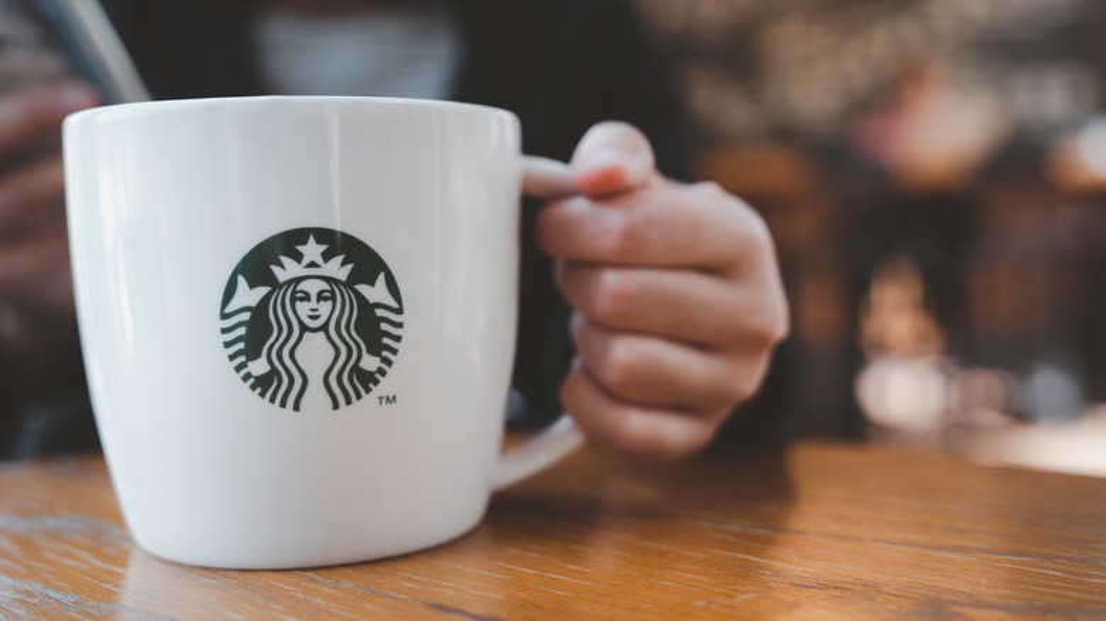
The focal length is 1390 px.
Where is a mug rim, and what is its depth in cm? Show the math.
Location: (285, 99)
Endpoints: (64, 121), (511, 112)
Span in the image = √((511 - 64)² + (121 - 112)²) = 447 px
Actual span ≈ 8.9 cm
Distance from the camera = focal length × actual span / span in the image = 1390 × 8.9 / 447 = 27.7 cm
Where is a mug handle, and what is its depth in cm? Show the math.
Location: (563, 426)
Endpoints: (535, 474), (549, 159)
Span in the image = √((549 - 535)² + (474 - 159)²) = 315 px
Actual span ≈ 7.4 cm
Distance from the camera = focal length × actual span / span in the image = 1390 × 7.4 / 315 = 32.7 cm
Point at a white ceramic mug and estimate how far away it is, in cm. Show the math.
Location: (302, 322)
Endpoints: (226, 101), (379, 556)
Span in the image = √((379 - 226)² + (556 - 101)²) = 480 px
Actual span ≈ 9.3 cm
Distance from the camera = focal length × actual span / span in the image = 1390 × 9.3 / 480 = 26.9 cm
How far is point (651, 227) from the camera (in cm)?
33.9
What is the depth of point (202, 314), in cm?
26.3
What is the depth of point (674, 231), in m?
0.344
